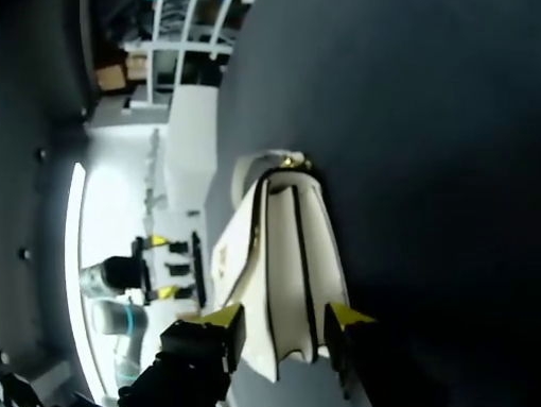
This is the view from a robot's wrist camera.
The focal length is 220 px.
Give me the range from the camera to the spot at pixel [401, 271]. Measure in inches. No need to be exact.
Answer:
approx. 4 inches
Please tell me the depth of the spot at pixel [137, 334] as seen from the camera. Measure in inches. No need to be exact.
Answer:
approx. 19 inches
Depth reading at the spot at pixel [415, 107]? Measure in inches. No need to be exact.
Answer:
approx. 3 inches
